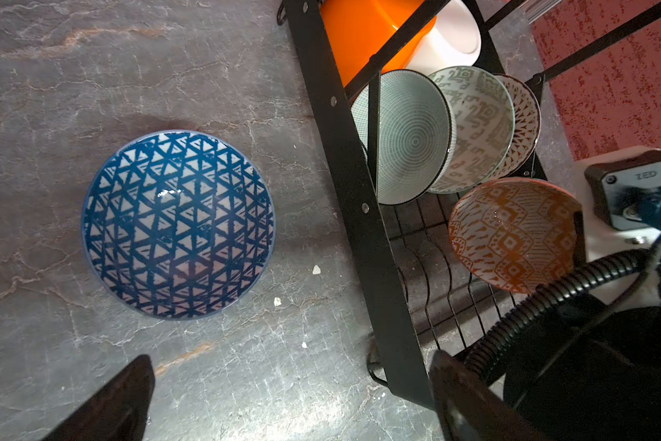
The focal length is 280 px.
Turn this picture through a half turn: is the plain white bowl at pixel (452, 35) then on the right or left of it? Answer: left
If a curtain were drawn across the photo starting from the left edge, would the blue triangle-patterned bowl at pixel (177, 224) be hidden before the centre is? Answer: yes
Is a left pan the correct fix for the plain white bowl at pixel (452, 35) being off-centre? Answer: no
